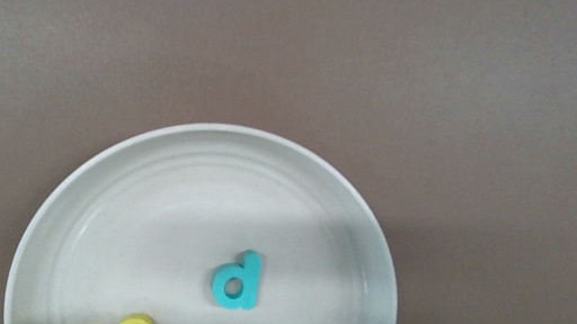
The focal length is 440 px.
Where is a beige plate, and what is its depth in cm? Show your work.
Location: (316, 190)
Edge pixels: (5, 297), (397, 297)
Apparent span = 397 - 5 = 392 px
Actual span ≈ 19.6 cm
Depth = focal length × actual span / apparent span = 440 × 19.6 / 392 = 22.0 cm
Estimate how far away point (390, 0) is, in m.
0.23
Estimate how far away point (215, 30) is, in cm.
22.4
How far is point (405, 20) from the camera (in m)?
0.23
